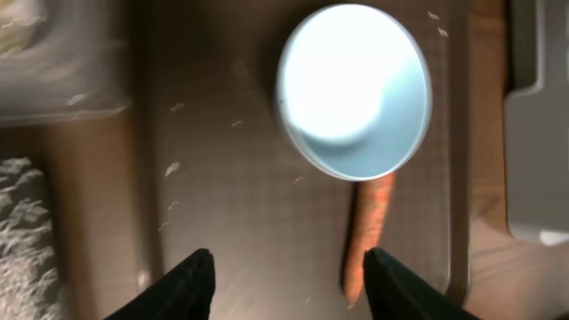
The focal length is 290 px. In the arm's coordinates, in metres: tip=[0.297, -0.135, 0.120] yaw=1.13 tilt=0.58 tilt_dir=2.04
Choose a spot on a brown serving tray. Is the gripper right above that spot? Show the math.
Brown serving tray: at (252, 205)
Spot straight below the gripper: (220, 203)
Offset right in the image ≈ 0.024 m
Offset up in the image ≈ -0.003 m
Image right, in the arm's axes = (cos(yaw), sin(yaw)) = (cos(1.13), sin(1.13)) = (0.427, 0.904)
Image up, in the arm's axes = (-sin(yaw), cos(yaw)) = (-0.904, 0.427)
Move = offset right × image right + offset up × image up = 0.024 × (0.427, 0.904) + (-0.003) × (-0.904, 0.427) = (0.013, 0.020) m
Target = tip + move = (0.297, -0.135) + (0.013, 0.020) = (0.310, -0.115) m
Length of the move = √(0.013² + 0.020²) = 0.024 m
Lined up (within 0.02 m)? 0.024 ≥ 0.02, so no
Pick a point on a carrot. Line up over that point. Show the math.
Carrot: at (374, 192)
Spot straight below the gripper: (220, 203)
Offset right in the image ≈ 0.118 m
Offset up in the image ≈ 0.007 m
Image right, in the arm's axes = (cos(yaw), sin(yaw)) = (cos(1.13), sin(1.13)) = (0.427, 0.904)
Image up, in the arm's axes = (-sin(yaw), cos(yaw)) = (-0.904, 0.427)
Move = offset right × image right + offset up × image up = 0.118 × (0.427, 0.904) + 0.007 × (-0.904, 0.427) = (0.044, 0.110) m
Target = tip + move = (0.297, -0.135) + (0.044, 0.110) = (0.341, -0.025) m
Length of the move = √(0.044² + 0.110²) = 0.118 m
Lined up before the move (within 0.02 m)? 0.118 ≥ 0.02, so no
